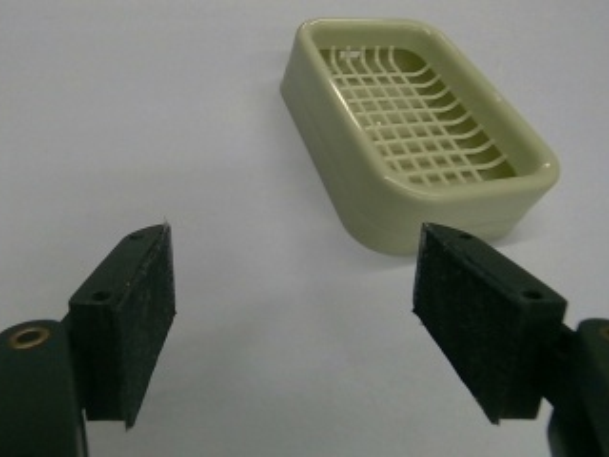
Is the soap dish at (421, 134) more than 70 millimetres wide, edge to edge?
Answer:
Yep
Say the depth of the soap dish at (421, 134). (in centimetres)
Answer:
Approximately 19.1 centimetres
